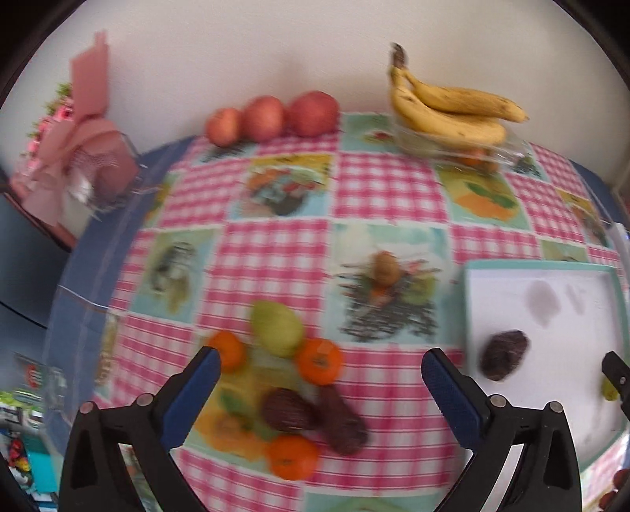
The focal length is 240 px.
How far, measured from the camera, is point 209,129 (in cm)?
30.8

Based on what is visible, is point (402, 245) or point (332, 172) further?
point (332, 172)

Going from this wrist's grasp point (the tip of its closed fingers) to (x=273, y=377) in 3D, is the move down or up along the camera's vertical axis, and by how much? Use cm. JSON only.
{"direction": "down", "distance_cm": 4.7}

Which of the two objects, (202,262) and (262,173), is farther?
(262,173)

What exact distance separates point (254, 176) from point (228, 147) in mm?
119

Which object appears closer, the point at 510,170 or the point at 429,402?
the point at 429,402

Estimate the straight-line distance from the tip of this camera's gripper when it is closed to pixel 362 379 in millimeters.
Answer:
70

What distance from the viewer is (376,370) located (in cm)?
17.4

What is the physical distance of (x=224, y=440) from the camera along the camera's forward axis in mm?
160

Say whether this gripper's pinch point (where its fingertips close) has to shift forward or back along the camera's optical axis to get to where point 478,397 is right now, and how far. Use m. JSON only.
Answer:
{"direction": "back", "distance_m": 0.066}

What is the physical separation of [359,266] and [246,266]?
0.356ft

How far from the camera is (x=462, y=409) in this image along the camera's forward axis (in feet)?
0.22

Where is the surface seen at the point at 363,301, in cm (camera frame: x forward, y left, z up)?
(20.0, -3.7, -2.0)

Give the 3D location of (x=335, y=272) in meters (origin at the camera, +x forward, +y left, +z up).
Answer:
(0.214, -0.014, 0.004)

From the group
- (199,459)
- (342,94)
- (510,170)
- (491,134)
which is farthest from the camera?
(342,94)

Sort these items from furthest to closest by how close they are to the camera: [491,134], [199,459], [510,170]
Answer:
[510,170], [491,134], [199,459]

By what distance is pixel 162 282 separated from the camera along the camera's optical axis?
0.24 m

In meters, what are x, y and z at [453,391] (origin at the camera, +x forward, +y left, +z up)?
(0.074, -0.051, -0.043)

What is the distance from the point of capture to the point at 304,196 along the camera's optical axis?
9.99 inches

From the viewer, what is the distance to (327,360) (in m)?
0.16

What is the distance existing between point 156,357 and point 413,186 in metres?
0.33

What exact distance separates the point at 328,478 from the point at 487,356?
0.15m

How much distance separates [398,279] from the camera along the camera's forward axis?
0.20 metres

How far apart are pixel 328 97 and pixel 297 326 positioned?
0.31 m

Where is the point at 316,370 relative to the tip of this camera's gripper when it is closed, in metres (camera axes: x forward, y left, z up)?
(0.024, 0.002, -0.028)

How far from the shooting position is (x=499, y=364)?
13.1 centimetres

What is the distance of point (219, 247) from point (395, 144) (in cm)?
26.5
